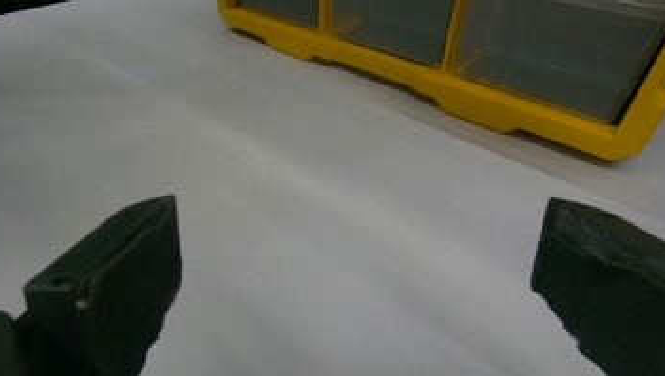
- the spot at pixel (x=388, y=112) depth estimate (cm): 32.4
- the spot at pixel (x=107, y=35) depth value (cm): 43.4
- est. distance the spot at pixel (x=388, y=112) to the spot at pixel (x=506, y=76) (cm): 8.6
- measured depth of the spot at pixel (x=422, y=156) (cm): 28.2
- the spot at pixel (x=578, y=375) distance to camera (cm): 17.0
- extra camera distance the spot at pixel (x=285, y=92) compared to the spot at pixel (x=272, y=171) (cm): 8.2
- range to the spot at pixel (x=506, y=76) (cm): 29.5
